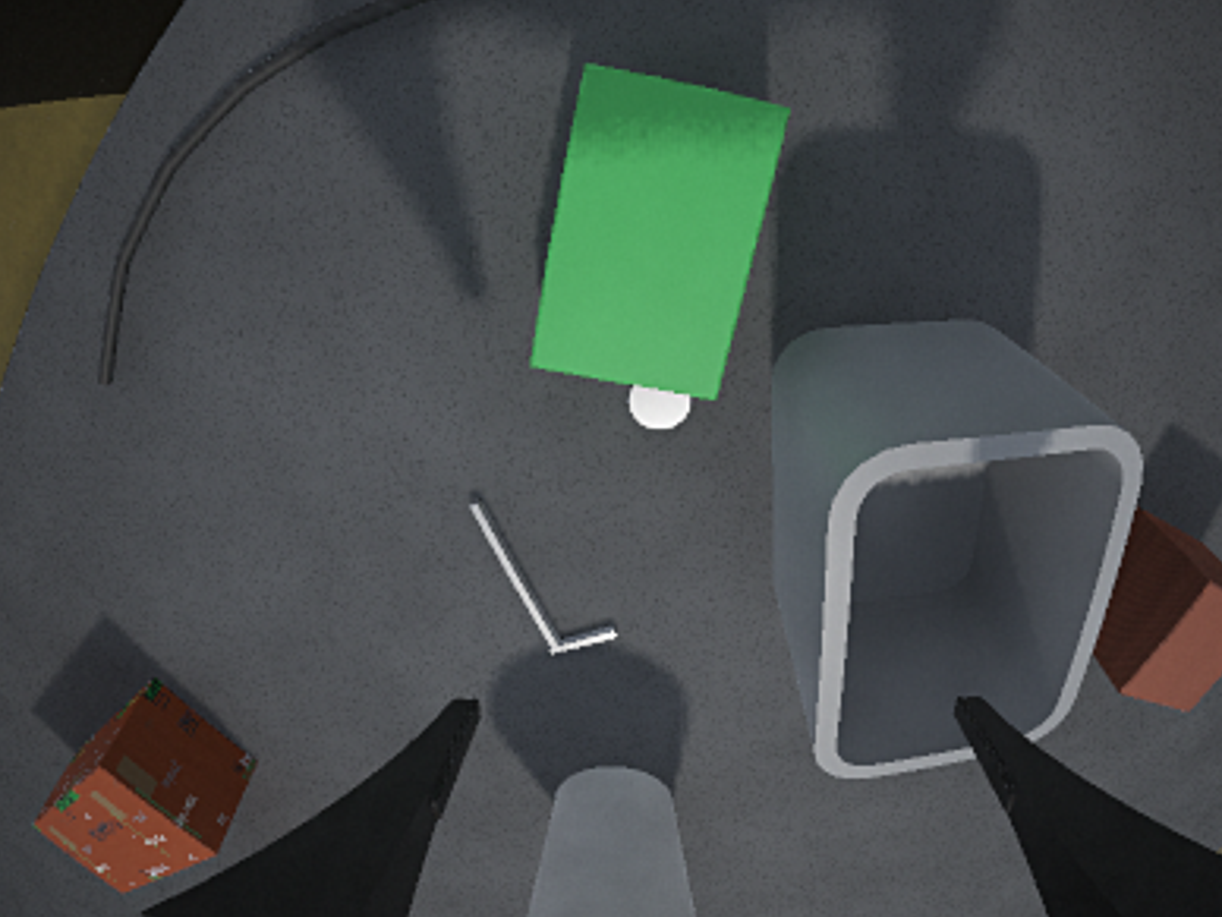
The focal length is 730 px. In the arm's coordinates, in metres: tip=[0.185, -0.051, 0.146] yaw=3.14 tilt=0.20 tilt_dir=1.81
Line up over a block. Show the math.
Block: at (656, 231)
Where the gripper would land: (694, 494)
Offset right in the image ≈ -0.012 m
Offset up in the image ≈ 0.089 m
Image right, in the arm's axes = (cos(yaw), sin(yaw)) = (cos(3.14), sin(3.14)) = (-1.000, 0.002)
Image up, in the arm's axes = (-sin(yaw), cos(yaw)) = (-0.002, -1.000)
Move = offset right × image right + offset up × image up = -0.012 × (-1.000, 0.002) + 0.089 × (-0.002, -1.000) = (0.012, -0.089) m
New position = tip + move = (0.185, -0.051) + (0.012, -0.089) = (0.197, -0.140) m
Distance to move = √(0.012² + (-0.089)²) = 0.090 m
Already lined up (within 0.02 m)? 0.090 ≥ 0.02, so no
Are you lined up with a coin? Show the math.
Coin: at (656, 408)
Where the gripper would land: (694, 494)
Offset right in the image ≈ -0.012 m
Offset up in the image ≈ 0.031 m
Image right, in the arm's axes = (cos(yaw), sin(yaw)) = (cos(3.14), sin(3.14)) = (-1.000, 0.002)
Image up, in the arm's axes = (-sin(yaw), cos(yaw)) = (-0.002, -1.000)
Move = offset right × image right + offset up × image up = -0.012 × (-1.000, 0.002) + 0.031 × (-0.002, -1.000) = (0.012, -0.031) m
New position = tip + move = (0.185, -0.051) + (0.012, -0.031) = (0.197, -0.082) m
Distance to move = √(0.012² + (-0.031)²) = 0.033 m
Lined up (within 0.02 m)? 0.033 ≥ 0.02, so no
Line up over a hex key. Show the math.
Hex key: at (527, 594)
Where the gripper would land: (694, 494)
Offset right in the image ≈ -0.056 m
Offset up in the image ≈ -0.036 m
Image right, in the arm's axes = (cos(yaw), sin(yaw)) = (cos(3.14), sin(3.14)) = (-1.000, 0.002)
Image up, in the arm's axes = (-sin(yaw), cos(yaw)) = (-0.002, -1.000)
Move = offset right × image right + offset up × image up = -0.056 × (-1.000, 0.002) + (-0.036) × (-0.002, -1.000) = (0.056, 0.036) m
New position = tip + move = (0.185, -0.051) + (0.056, 0.036) = (0.241, -0.015) m
Distance to move = √(0.056² + 0.036²) = 0.067 m
Already lined up (within 0.02 m)? 0.067 ≥ 0.02, so no
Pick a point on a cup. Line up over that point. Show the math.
Cup: at (612, 902)
Where the gripper would land: (694, 494)
Offset right in the image ≈ -0.030 m
Offset up in the image ≈ -0.129 m
Image right, in the arm's axes = (cos(yaw), sin(yaw)) = (cos(3.14), sin(3.14)) = (-1.000, 0.002)
Image up, in the arm's axes = (-sin(yaw), cos(yaw)) = (-0.002, -1.000)
Move = offset right × image right + offset up × image up = -0.030 × (-1.000, 0.002) + (-0.129) × (-0.002, -1.000) = (0.030, 0.129) m
New position = tip + move = (0.185, -0.051) + (0.030, 0.129) = (0.215, 0.078) m
Distance to move = √(0.030² + 0.129²) = 0.132 m
Already lined up (within 0.02 m)? 0.132 ≥ 0.02, so no
